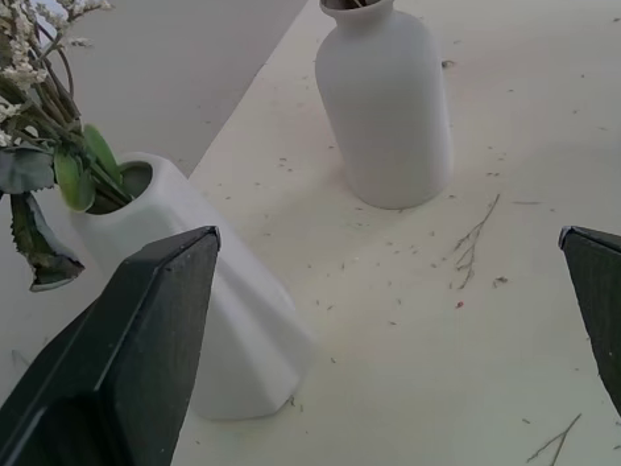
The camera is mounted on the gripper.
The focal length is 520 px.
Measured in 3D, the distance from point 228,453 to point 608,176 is 27.9 centimeters.
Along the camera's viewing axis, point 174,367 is 8.1 centimeters out.
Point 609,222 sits 29.6 centimeters from the camera.
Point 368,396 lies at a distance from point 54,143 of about 19.1 centimeters.
